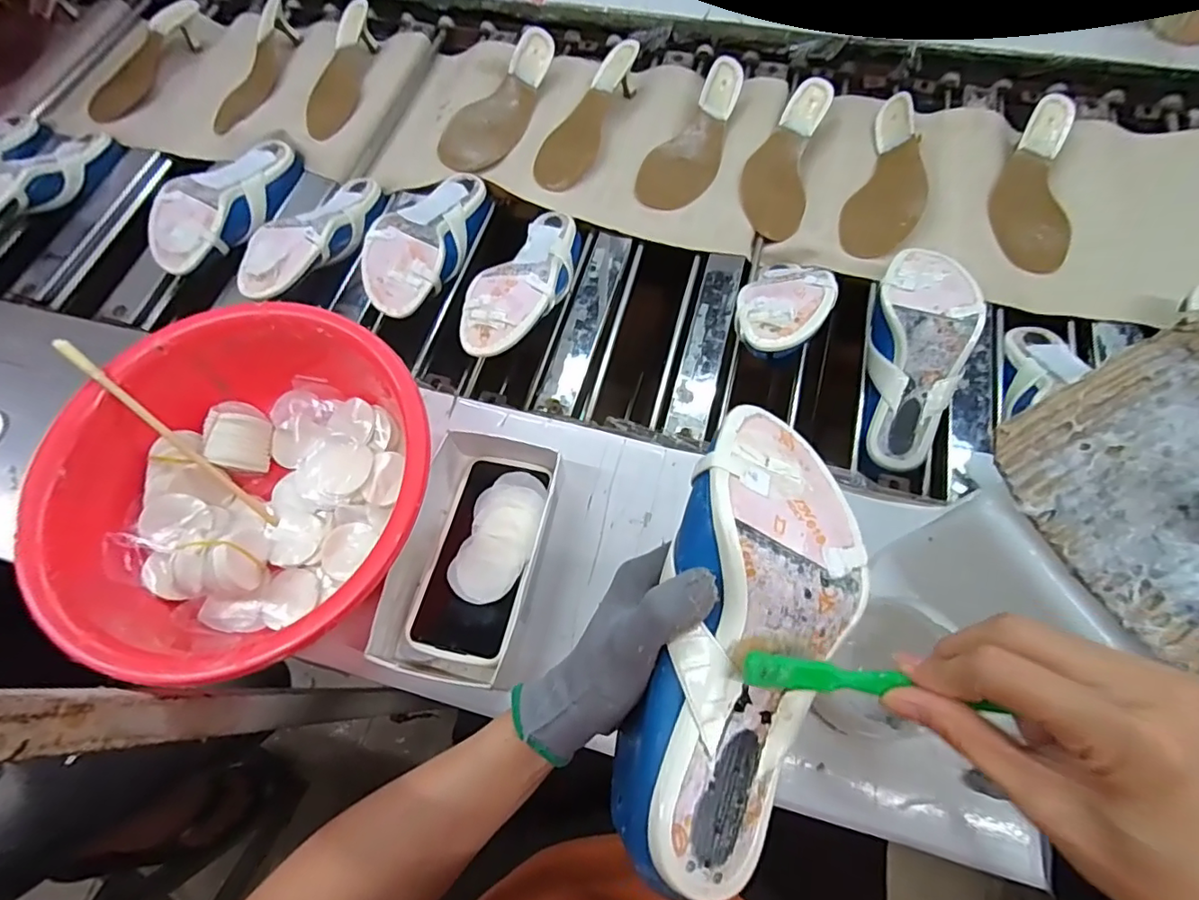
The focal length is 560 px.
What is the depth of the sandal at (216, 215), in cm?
67.3
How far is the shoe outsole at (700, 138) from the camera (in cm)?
69.2
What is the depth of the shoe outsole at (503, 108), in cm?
73.4
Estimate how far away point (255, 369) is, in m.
0.395
